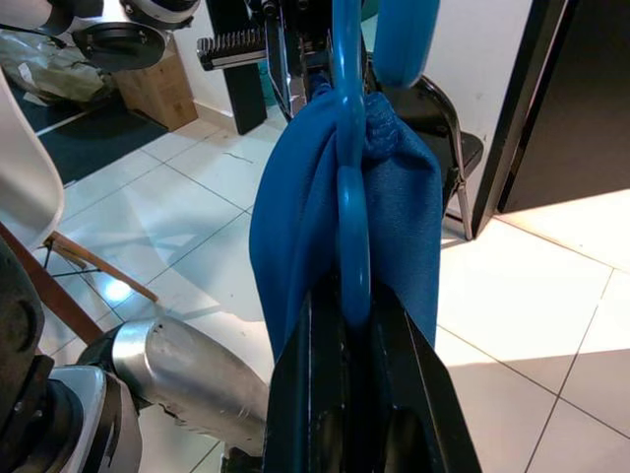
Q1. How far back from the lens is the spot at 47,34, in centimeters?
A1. 28.9 cm

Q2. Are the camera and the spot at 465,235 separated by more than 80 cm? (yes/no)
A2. yes

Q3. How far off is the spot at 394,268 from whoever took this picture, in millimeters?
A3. 108 mm

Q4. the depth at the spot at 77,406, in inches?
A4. 11.4 in

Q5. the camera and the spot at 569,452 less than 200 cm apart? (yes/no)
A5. yes

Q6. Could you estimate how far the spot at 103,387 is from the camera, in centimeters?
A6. 30.7 cm

